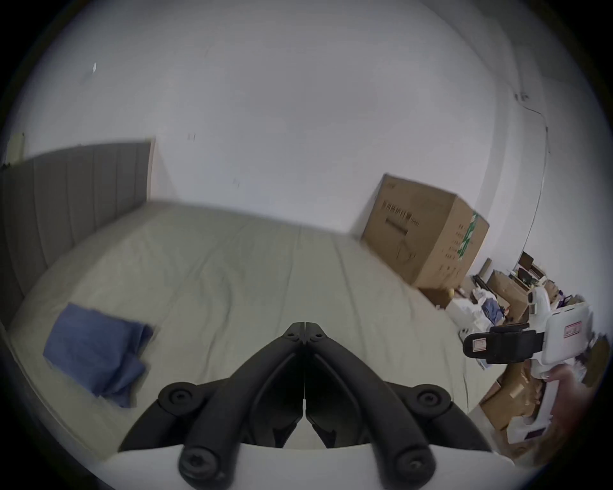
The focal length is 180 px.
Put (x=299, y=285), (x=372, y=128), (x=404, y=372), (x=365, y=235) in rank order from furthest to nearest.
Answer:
(x=365, y=235) → (x=372, y=128) → (x=299, y=285) → (x=404, y=372)

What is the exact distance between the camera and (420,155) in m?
1.11

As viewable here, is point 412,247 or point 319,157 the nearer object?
point 412,247

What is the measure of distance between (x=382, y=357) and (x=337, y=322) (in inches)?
5.97

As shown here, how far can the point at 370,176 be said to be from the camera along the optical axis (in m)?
1.13

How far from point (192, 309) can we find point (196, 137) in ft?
3.17

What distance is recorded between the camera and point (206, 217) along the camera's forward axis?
820mm

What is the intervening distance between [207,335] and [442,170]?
73.30 inches

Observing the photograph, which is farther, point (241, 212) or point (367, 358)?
point (241, 212)

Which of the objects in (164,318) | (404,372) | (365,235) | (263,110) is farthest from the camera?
(365,235)

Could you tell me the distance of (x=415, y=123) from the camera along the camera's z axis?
38.89 inches

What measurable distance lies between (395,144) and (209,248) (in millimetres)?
1298

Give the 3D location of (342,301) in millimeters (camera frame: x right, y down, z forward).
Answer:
(111, 175, 544)

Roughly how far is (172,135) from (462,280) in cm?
204.2

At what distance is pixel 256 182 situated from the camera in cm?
100.9

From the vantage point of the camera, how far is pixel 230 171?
94.0 cm

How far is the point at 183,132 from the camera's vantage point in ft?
2.48

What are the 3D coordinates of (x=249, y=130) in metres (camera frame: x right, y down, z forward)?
(-0.324, -0.649, 0.859)

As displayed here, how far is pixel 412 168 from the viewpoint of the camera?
115.8cm

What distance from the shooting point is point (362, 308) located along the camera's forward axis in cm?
53.7

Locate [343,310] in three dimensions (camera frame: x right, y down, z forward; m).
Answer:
(0.107, 0.191, 0.503)

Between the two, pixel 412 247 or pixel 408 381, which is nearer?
pixel 408 381

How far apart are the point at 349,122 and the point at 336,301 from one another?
40.76 inches
